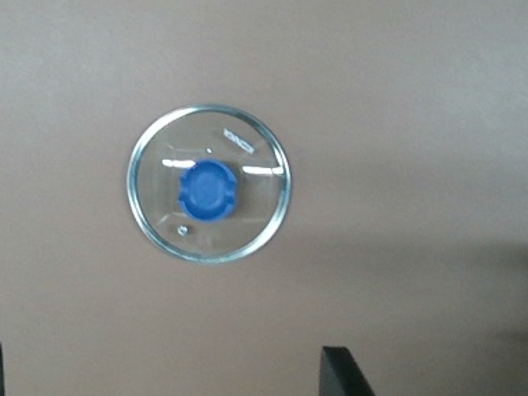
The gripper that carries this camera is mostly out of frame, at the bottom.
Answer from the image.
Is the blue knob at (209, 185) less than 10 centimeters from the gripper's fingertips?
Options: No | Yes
No
